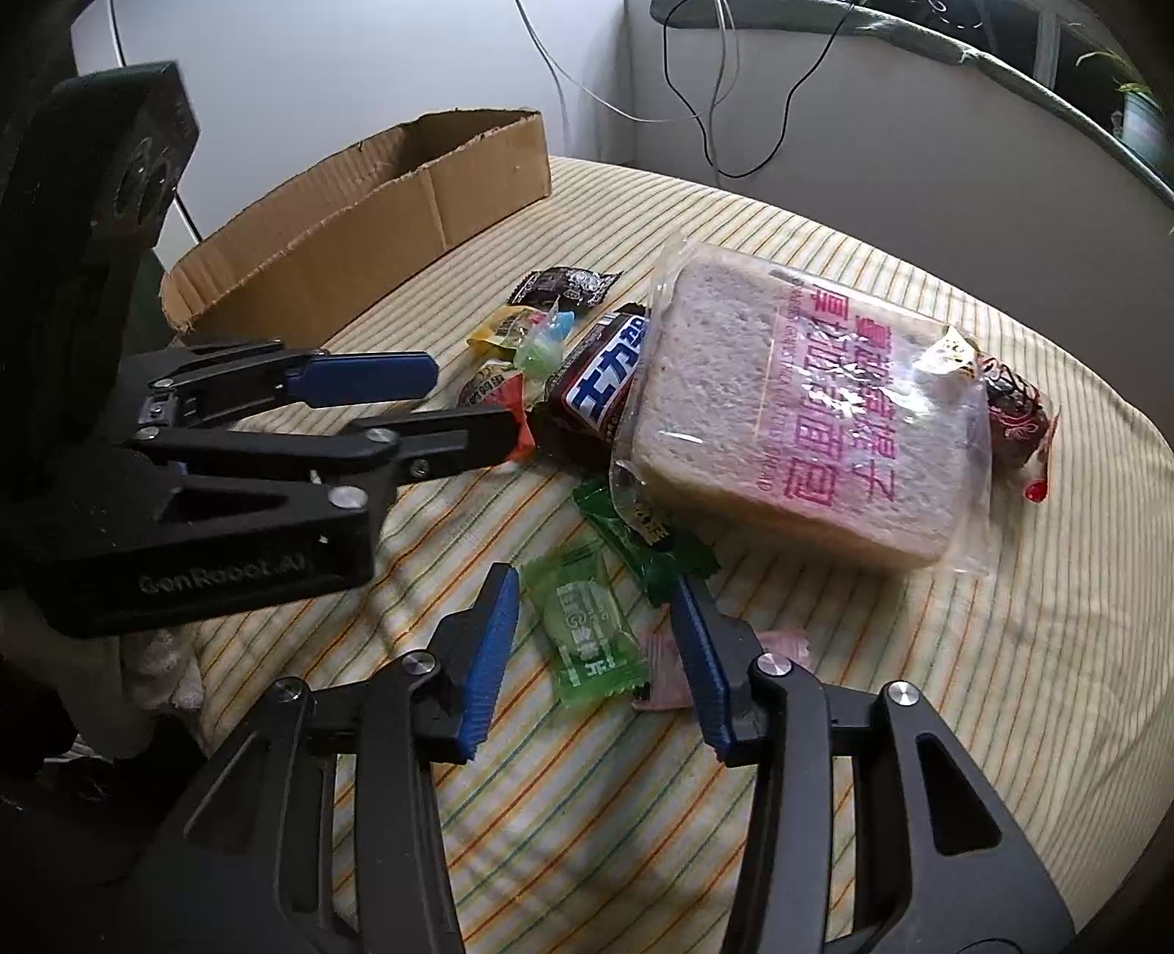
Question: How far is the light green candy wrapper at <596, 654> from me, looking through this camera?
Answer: 11.2 cm.

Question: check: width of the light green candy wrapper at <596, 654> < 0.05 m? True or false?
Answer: True.

